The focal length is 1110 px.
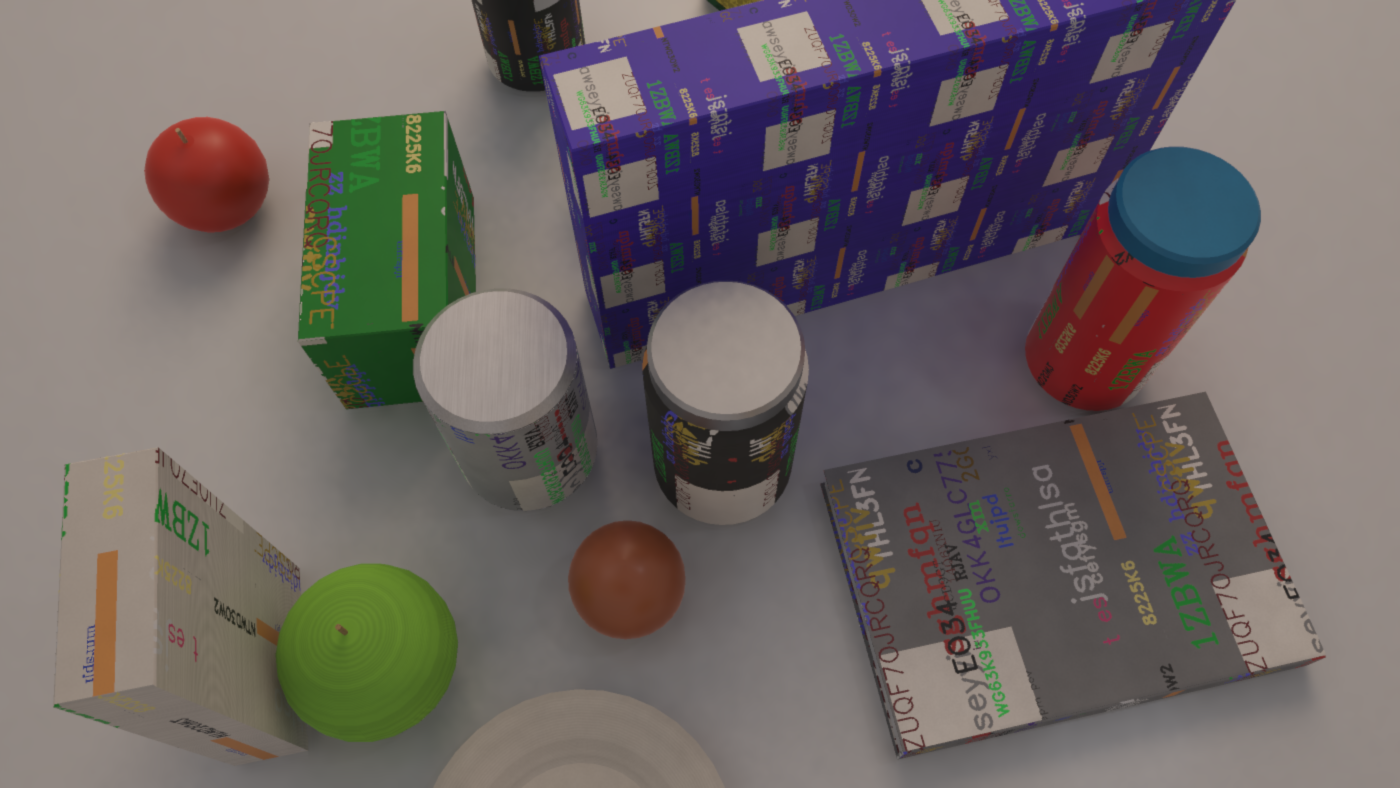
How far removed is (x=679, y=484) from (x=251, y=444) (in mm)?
241

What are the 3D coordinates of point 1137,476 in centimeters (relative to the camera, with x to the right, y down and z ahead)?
(22.4, 4.2, 56.5)

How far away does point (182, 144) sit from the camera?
0.610m

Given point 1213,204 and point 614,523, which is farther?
point 614,523

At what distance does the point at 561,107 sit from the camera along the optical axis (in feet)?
1.478

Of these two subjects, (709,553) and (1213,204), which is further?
(709,553)

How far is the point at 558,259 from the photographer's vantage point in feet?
2.125

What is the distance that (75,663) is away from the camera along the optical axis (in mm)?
387

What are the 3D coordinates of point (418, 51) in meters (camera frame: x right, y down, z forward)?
(-0.182, -0.222, 0.716)

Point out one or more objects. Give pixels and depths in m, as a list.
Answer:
- book [1062, 573]: 0.544 m
- jar [1141, 275]: 0.485 m

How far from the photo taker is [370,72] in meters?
0.709

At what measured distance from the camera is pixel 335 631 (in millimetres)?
480

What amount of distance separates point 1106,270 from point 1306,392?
0.630ft

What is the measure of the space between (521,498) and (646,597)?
9.2cm

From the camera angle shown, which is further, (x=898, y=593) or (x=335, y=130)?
(x=335, y=130)

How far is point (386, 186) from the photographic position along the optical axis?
573 millimetres

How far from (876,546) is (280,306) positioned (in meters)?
0.362

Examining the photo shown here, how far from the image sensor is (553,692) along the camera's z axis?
52.7cm
